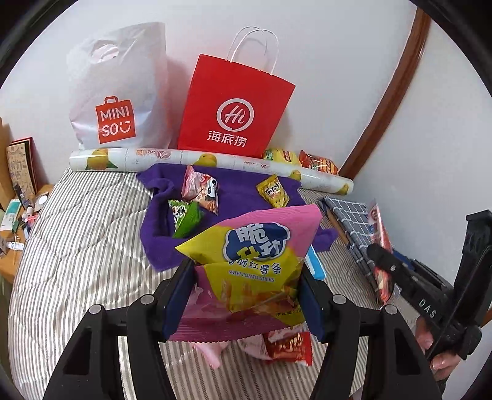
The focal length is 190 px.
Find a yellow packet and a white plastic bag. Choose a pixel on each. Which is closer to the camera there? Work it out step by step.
Yellow packet: at (273, 191), depth: about 40.9 cm
White plastic bag: at (117, 89), depth: about 23.9 cm
Depths: 23.9 < 40.9
Closer to the camera: white plastic bag
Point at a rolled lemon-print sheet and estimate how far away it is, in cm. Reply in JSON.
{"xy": [214, 163], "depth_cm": 40.9}
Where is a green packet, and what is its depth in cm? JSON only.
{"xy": [185, 219], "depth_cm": 26.5}
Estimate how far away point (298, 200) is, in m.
0.445
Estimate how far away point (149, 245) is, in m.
0.229
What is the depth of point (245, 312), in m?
0.107
